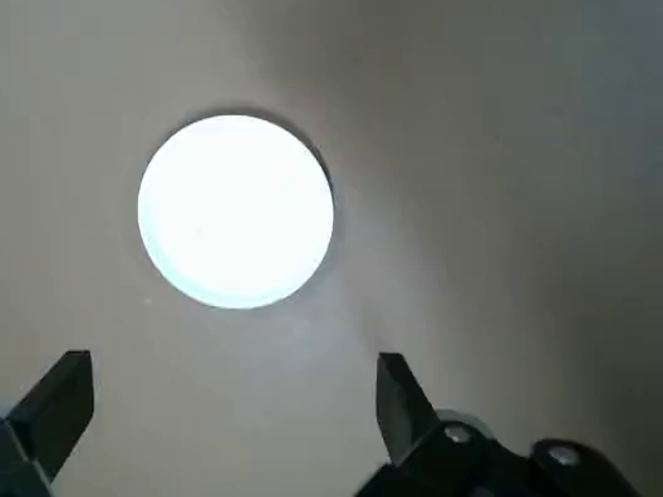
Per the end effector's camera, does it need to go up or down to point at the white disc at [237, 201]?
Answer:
Go up to aim at the white disc at [237, 201].
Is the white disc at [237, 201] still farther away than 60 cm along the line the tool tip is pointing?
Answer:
no
